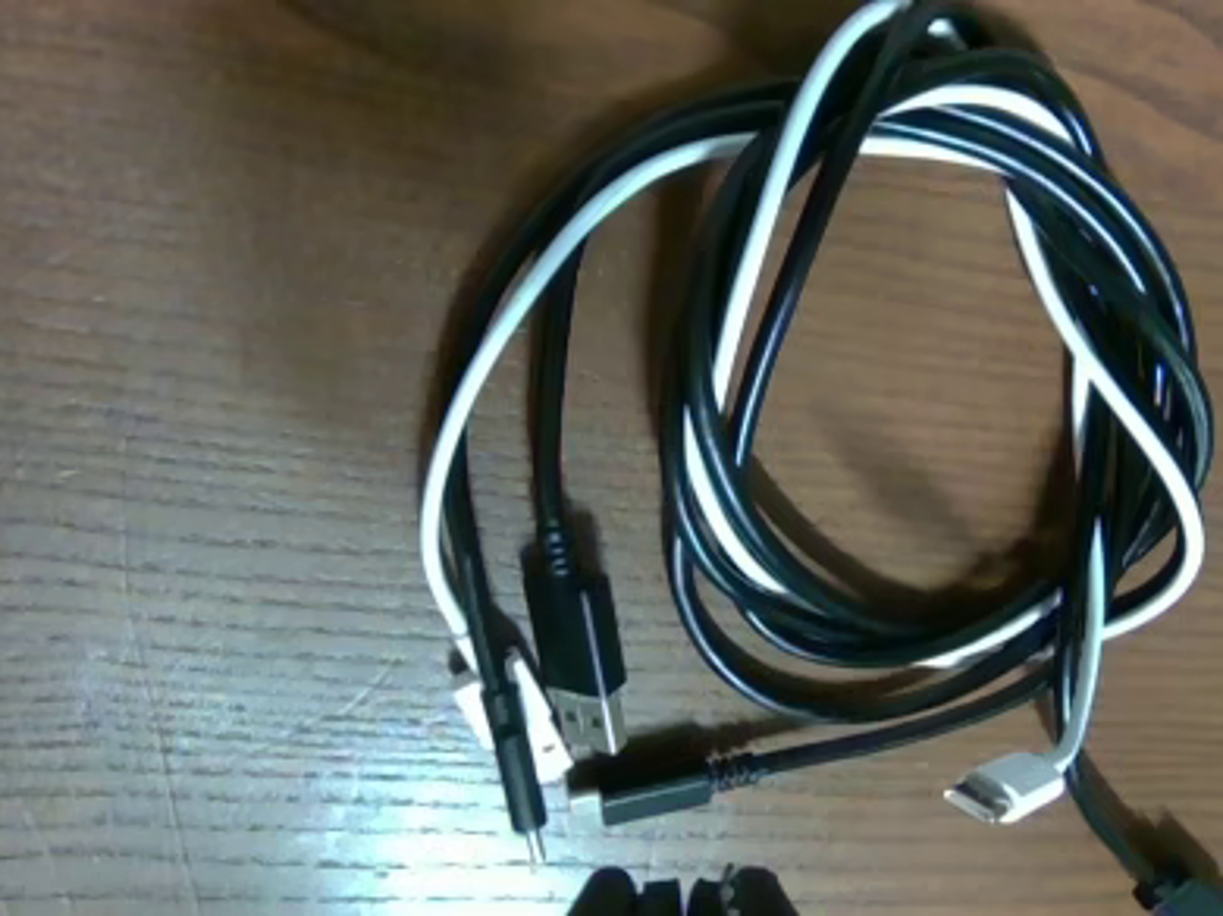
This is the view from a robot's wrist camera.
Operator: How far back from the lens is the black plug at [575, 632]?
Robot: 17.5 centimetres, roughly.
